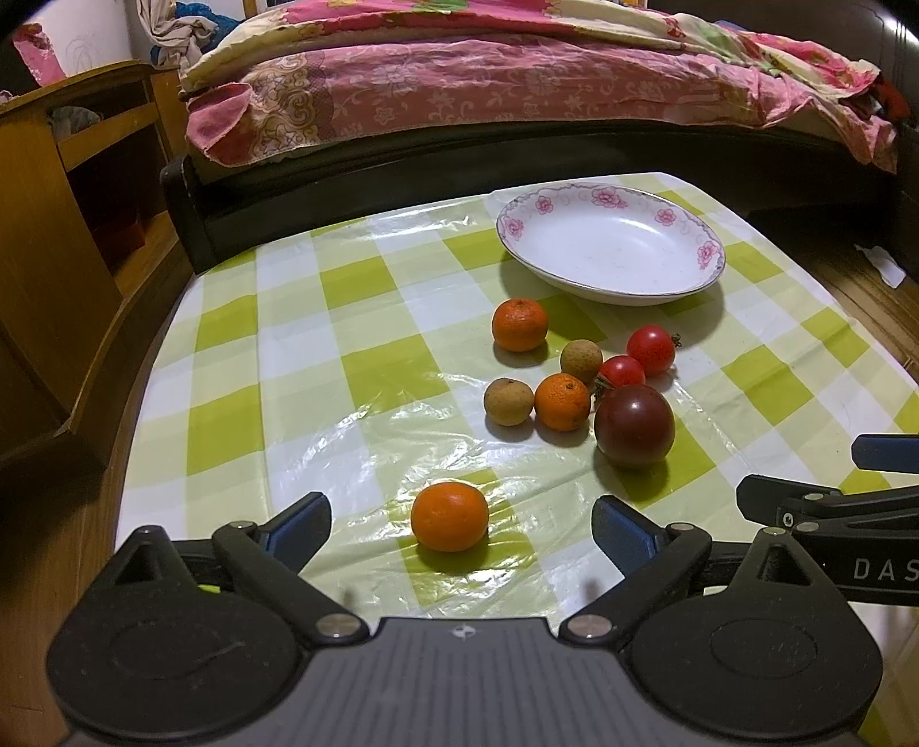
### Which side edge, right or left, could the dark maroon tomato @ column 633, row 424 reach only after the longer sideways trip?
left

### Which way, right or left, would the small smooth orange fruit @ column 448, row 512 travel in the picture if someone kicked it straight away from the dark maroon tomato @ column 633, row 424?
left

